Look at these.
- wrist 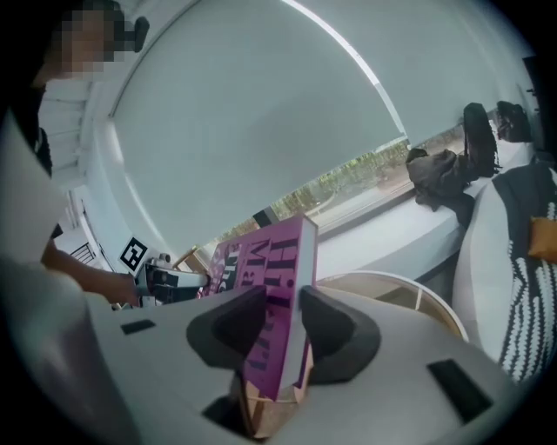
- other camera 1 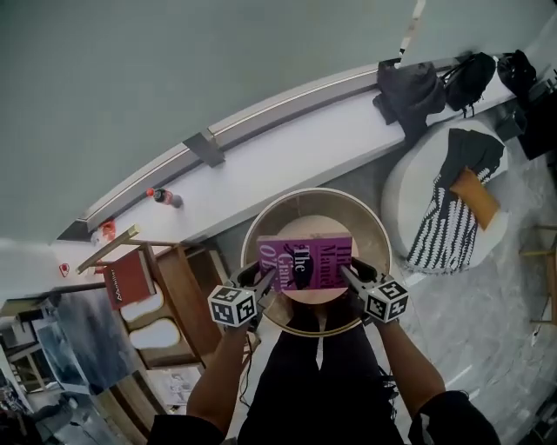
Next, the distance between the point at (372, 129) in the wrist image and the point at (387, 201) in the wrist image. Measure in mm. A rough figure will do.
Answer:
402
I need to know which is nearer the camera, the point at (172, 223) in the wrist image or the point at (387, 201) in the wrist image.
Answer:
point at (387, 201) in the wrist image
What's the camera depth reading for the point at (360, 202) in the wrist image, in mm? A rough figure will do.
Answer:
743
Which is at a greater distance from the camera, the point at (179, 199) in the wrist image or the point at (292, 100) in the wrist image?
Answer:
point at (179, 199) in the wrist image
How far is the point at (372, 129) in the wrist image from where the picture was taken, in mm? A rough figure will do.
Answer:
437
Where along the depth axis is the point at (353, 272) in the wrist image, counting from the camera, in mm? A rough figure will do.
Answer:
407
